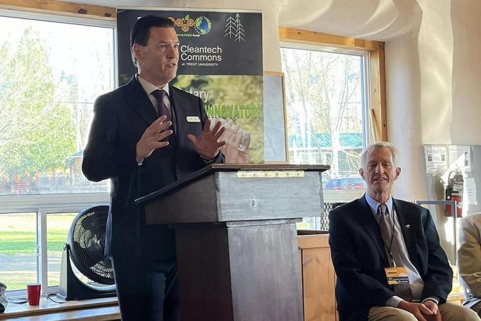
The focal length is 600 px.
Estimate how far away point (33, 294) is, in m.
3.05
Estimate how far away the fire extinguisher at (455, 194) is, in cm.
473.8
